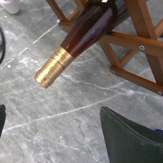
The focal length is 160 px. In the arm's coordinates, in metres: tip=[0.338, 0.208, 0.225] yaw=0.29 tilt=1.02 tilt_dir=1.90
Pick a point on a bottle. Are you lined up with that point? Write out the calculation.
Bottle: at (85, 28)
Going straight down, the gripper lands at: (63, 111)
Gap right in the picture ≈ 0.039 m
Gap up in the picture ≈ 0.115 m
Picture right, in the arm's axes = (cos(yaw), sin(yaw)) = (cos(0.29), sin(0.29)) = (0.958, 0.286)
Picture up, in the arm's axes = (-sin(yaw), cos(yaw)) = (-0.286, 0.958)
Move = gap right · picture right + gap up · picture up = 0.039 · (0.958, 0.286) + 0.115 · (-0.286, 0.958) = (0.004, 0.121) m
New position = tip + move = (0.338, 0.208) + (0.004, 0.121) = (0.342, 0.329) m
Distance to move = √(0.004² + 0.121²) = 0.121 m
Lined up (within 0.02 m)? 0.121 ≥ 0.02, so no
